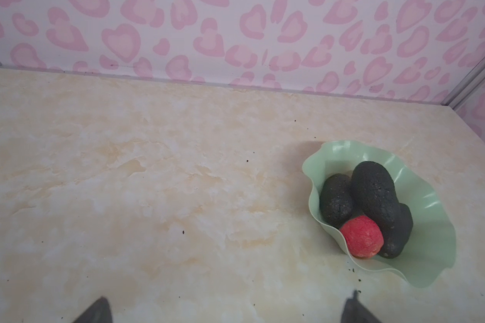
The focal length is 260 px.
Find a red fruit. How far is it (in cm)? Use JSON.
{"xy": [361, 230], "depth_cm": 35.6}
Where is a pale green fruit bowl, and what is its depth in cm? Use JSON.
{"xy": [428, 256], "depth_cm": 36.4}
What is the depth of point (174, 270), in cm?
33.2
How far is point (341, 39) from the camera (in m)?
0.588
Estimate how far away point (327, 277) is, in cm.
36.3
